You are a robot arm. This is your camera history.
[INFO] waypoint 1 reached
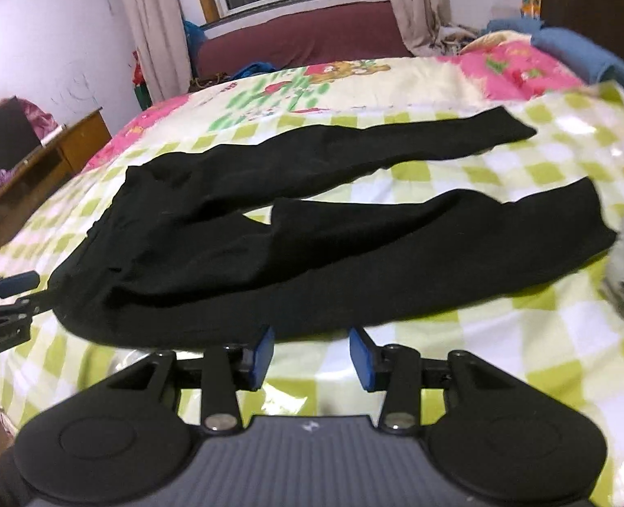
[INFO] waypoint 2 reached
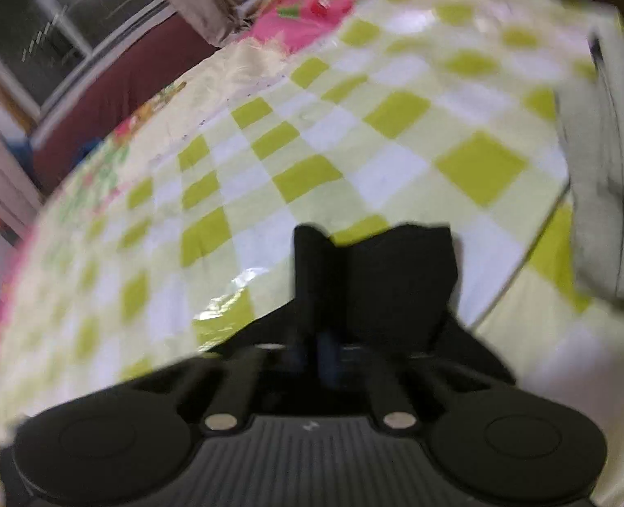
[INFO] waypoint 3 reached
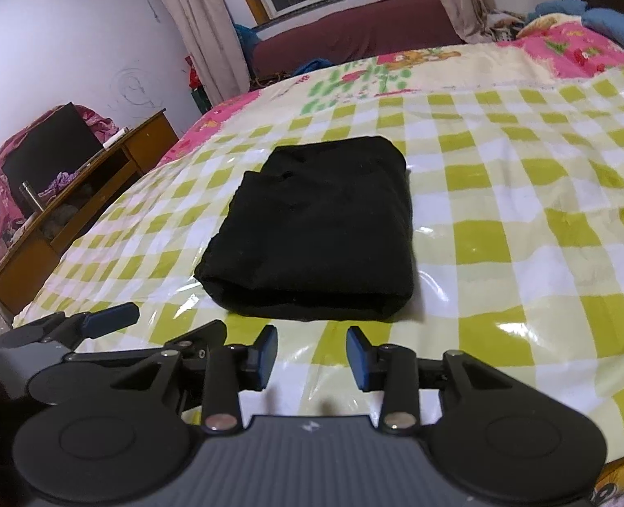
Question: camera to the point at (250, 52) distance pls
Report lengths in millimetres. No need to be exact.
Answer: 2113mm

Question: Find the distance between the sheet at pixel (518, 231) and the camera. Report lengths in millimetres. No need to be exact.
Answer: 234mm

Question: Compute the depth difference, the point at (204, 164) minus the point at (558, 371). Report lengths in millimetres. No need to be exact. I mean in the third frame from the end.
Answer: 329mm

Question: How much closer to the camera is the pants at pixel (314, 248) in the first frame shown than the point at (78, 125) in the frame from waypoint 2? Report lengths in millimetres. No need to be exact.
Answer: 1182mm

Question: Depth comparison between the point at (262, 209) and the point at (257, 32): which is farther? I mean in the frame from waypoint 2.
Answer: the point at (257, 32)

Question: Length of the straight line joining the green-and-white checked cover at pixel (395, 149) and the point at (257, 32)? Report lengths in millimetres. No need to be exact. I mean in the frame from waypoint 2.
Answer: 651mm

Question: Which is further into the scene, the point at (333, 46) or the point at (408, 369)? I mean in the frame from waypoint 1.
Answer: the point at (333, 46)

